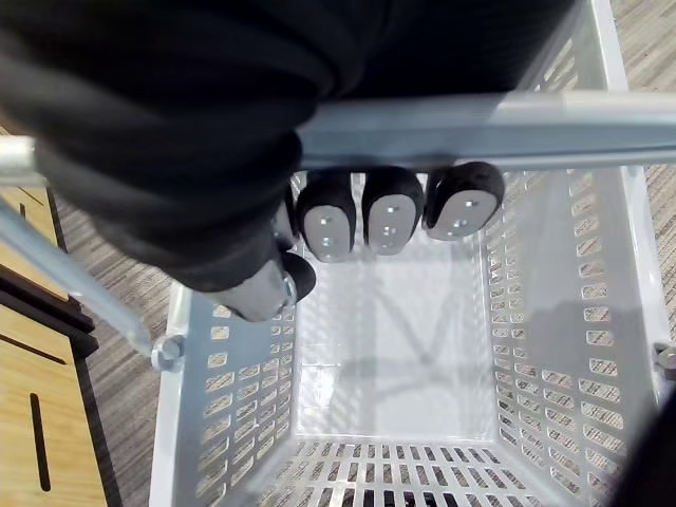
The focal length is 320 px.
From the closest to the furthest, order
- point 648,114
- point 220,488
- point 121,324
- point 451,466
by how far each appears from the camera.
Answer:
point 648,114
point 121,324
point 220,488
point 451,466

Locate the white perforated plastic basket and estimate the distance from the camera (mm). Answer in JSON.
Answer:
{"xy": [218, 406], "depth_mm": 187}

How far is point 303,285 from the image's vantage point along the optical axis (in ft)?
0.401

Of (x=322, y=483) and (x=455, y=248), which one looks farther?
(x=455, y=248)

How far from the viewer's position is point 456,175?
82 mm

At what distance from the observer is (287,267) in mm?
111

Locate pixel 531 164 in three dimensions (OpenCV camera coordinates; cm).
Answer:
(5.4, -2.7, 8.5)

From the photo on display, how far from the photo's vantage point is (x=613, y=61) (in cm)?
15.4

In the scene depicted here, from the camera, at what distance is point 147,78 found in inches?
1.52

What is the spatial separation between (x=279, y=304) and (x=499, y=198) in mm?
70

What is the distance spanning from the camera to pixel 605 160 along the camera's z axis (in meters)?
0.084

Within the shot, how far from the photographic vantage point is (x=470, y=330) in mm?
328

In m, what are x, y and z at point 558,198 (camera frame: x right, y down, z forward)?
(0.146, -0.044, 0.204)

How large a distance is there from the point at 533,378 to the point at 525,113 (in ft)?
0.802

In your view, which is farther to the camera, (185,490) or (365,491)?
(365,491)

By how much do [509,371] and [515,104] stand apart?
28.1cm

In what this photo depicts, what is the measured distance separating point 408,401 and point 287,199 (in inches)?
11.54

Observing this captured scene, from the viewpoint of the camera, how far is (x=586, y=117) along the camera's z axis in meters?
0.071
